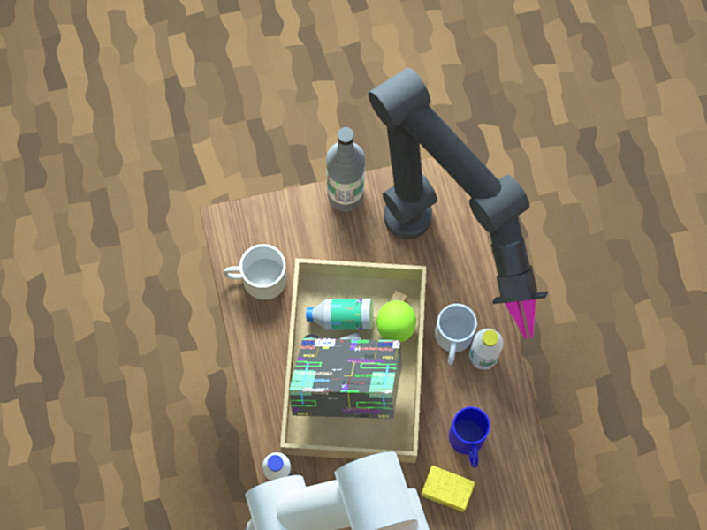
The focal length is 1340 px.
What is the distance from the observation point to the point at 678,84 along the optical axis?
11.813 feet

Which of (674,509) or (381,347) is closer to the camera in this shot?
(381,347)

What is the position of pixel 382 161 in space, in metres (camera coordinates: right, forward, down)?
(0.076, 3.523, -0.273)

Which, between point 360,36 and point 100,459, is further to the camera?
point 360,36

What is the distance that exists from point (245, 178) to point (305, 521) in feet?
5.18

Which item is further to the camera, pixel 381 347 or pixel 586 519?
pixel 586 519

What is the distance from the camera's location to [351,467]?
6.460 ft

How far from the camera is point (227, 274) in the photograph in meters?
2.69

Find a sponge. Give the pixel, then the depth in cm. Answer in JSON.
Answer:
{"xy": [447, 488], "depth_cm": 255.6}

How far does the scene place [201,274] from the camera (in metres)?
3.42

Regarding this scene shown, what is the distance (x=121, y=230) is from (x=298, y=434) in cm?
105.0

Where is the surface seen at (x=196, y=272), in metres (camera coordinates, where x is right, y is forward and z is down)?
(-0.400, 3.420, 0.019)

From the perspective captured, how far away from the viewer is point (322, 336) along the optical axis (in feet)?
8.83

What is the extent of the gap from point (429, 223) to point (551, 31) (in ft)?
3.68

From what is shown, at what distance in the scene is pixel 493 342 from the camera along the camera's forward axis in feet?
8.37

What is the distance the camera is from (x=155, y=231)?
3.46 metres

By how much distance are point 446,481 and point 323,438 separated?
256mm

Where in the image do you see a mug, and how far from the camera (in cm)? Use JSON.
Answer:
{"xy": [469, 432], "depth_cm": 262.9}

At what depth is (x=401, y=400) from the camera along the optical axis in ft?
8.69
